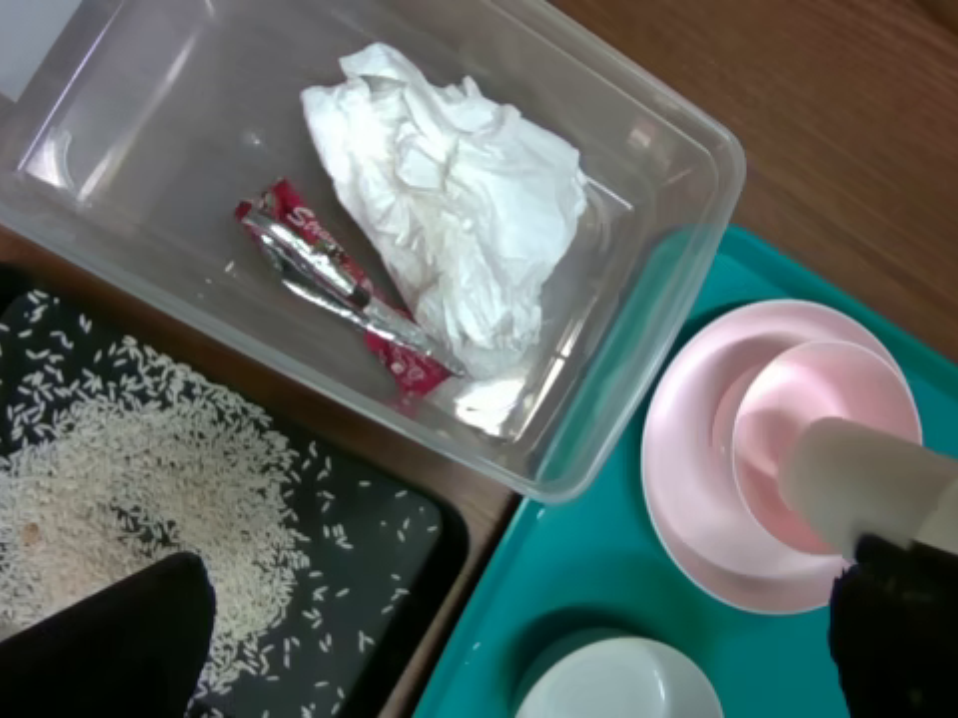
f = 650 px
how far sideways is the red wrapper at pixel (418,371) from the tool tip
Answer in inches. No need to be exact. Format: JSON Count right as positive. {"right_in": -2}
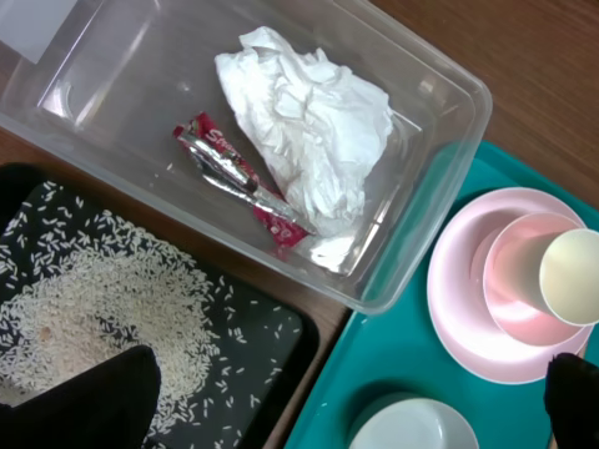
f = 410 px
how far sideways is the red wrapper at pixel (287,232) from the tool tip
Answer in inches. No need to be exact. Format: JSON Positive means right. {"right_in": -2}
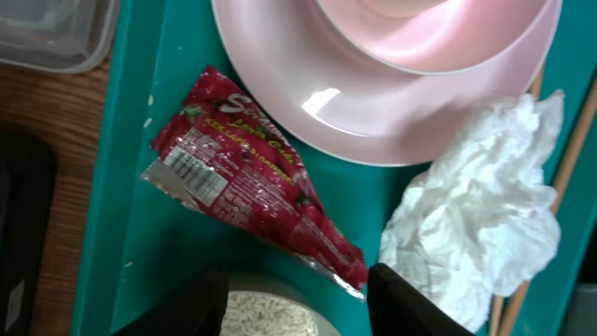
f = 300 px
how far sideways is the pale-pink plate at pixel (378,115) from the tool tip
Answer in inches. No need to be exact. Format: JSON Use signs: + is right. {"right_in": 2}
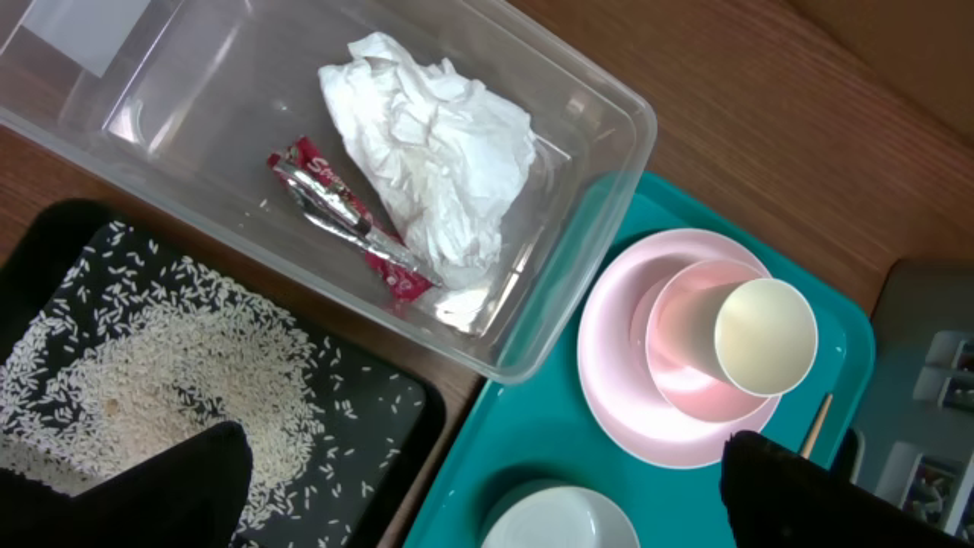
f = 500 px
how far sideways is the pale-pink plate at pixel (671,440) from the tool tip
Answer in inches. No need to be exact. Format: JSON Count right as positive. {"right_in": 6}
